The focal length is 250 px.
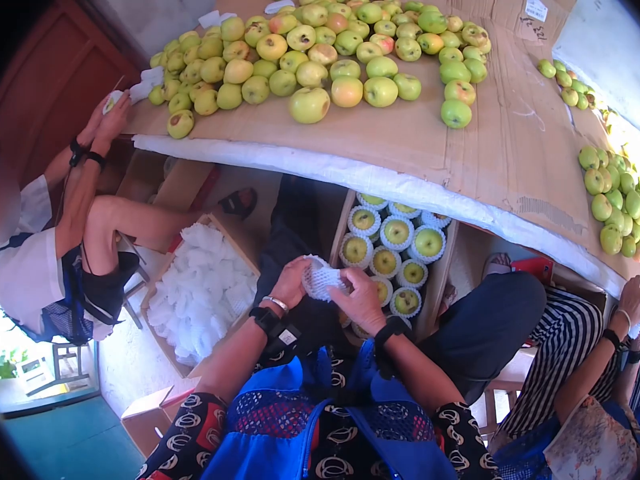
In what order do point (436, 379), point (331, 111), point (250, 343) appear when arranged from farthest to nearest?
point (331, 111) > point (250, 343) > point (436, 379)

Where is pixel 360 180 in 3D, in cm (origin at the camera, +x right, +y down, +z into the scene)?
(6.6, -9.8, 39.6)

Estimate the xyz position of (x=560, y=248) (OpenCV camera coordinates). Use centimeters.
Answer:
(47.5, 1.1, 30.9)

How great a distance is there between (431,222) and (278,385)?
48.8cm

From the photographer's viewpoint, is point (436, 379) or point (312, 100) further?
point (312, 100)

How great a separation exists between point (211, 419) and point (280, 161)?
417 mm

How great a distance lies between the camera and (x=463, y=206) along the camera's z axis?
363mm

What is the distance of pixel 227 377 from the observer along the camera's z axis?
1.023ft

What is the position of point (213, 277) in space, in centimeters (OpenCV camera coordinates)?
(-28.0, 9.6, 59.5)

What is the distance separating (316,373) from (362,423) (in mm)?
146

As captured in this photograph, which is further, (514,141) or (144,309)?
(144,309)

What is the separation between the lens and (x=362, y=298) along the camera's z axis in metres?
0.416

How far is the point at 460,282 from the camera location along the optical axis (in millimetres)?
711

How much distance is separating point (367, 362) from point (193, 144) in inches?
21.28

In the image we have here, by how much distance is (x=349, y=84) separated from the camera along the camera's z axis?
0.374 m

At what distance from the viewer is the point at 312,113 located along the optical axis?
0.384 metres

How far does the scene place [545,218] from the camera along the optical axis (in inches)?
12.54

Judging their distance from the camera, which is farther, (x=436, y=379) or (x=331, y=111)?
(x=331, y=111)

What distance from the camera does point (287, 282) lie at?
43.0 centimetres

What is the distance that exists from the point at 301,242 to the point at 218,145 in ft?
0.904

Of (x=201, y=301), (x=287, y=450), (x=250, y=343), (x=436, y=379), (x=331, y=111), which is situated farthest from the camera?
(x=201, y=301)

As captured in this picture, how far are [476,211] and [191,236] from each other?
2.014ft

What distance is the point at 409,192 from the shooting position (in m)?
0.383
